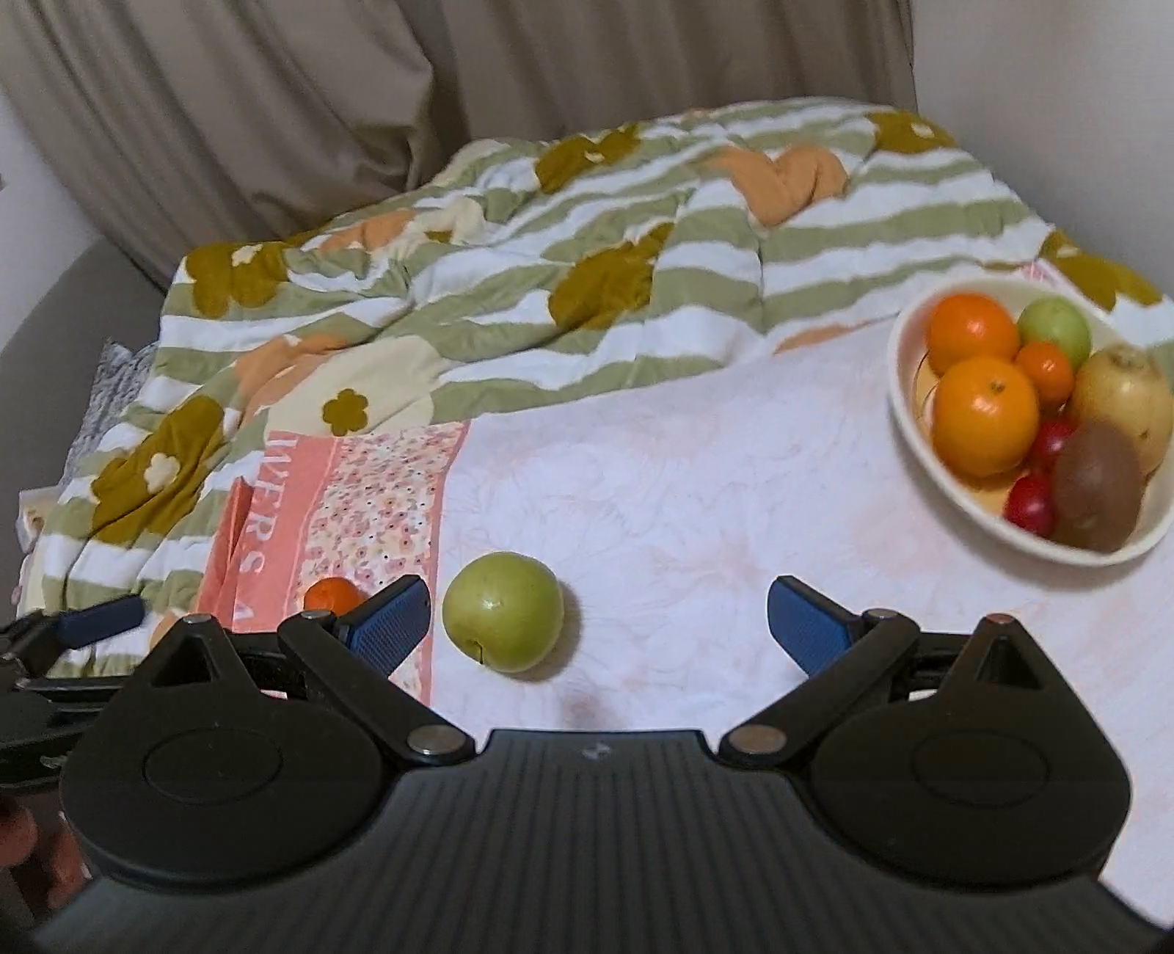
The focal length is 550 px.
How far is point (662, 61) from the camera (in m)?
1.04
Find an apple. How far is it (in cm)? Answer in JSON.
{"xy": [502, 621], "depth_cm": 22.1}
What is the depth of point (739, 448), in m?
0.29
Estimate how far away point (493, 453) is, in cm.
34.3
